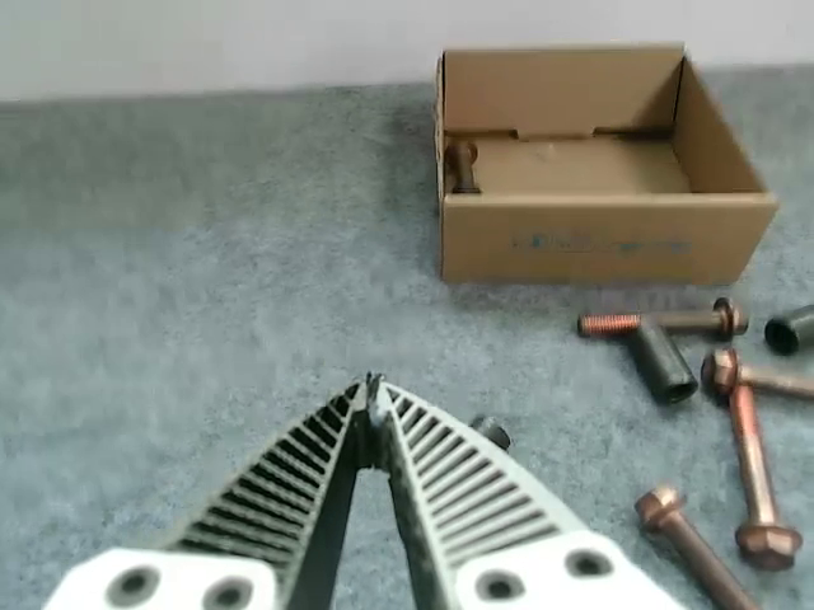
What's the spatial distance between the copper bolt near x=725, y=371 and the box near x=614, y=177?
154 mm.
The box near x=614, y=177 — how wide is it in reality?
166 mm.
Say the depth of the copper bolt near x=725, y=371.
243 mm.
